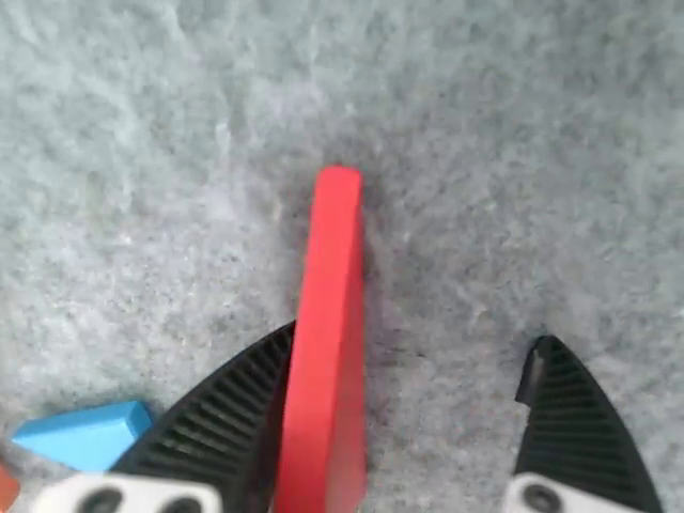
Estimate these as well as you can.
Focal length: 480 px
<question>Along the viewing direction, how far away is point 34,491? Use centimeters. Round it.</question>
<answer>15 cm or so.</answer>
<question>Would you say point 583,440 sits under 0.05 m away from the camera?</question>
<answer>No</answer>
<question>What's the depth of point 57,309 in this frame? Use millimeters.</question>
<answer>It's roughly 119 mm from the lens.</answer>
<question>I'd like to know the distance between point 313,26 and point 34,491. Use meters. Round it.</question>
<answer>0.15 m</answer>
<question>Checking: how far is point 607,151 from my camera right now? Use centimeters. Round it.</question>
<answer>I'd say 10 cm.</answer>
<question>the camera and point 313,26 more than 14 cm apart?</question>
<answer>No</answer>
